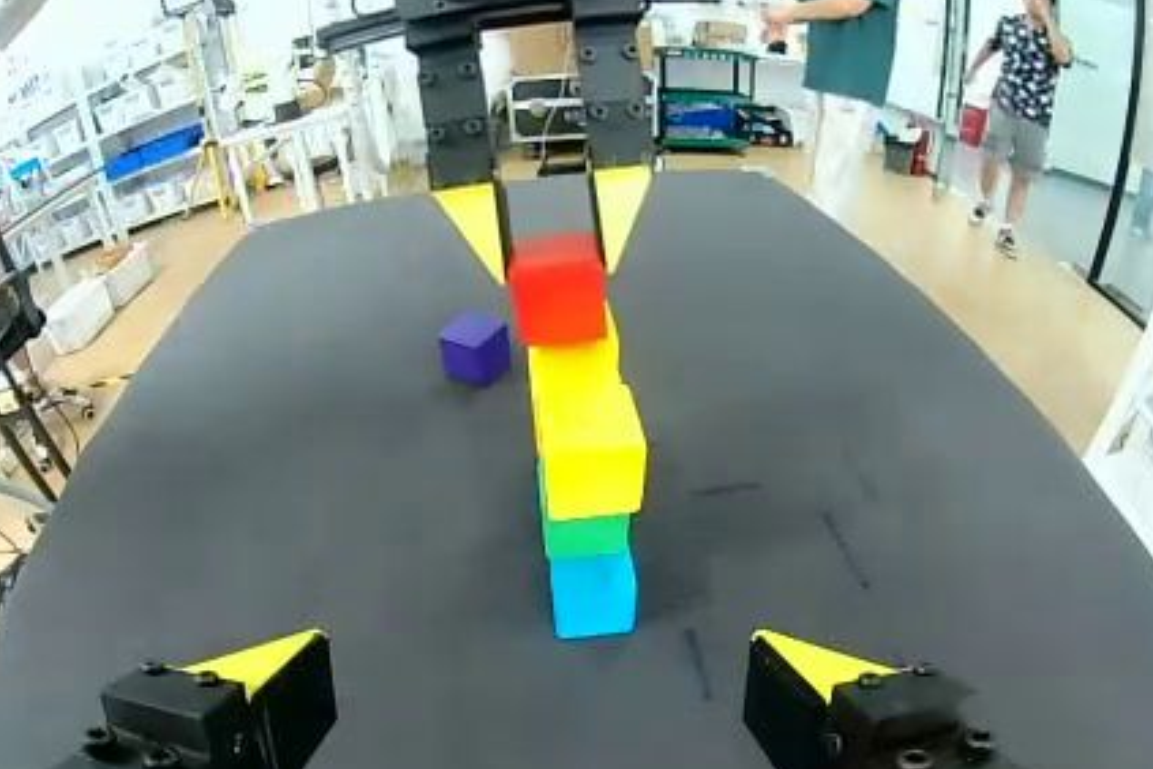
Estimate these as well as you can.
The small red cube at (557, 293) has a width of 31 mm.
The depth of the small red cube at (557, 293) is 186 mm.
